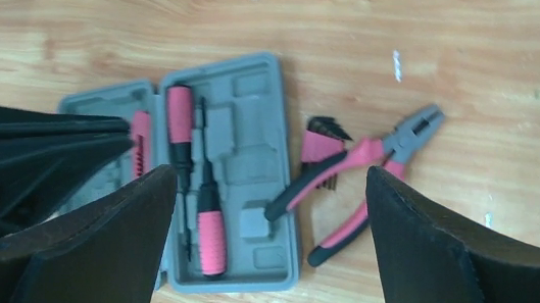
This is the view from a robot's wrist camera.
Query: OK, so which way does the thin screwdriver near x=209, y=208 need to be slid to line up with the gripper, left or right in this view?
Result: Right.
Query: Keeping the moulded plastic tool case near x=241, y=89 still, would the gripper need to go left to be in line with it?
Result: Yes.
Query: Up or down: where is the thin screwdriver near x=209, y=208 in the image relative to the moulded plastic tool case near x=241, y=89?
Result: Down.
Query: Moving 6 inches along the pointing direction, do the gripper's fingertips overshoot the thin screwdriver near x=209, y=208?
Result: Yes.
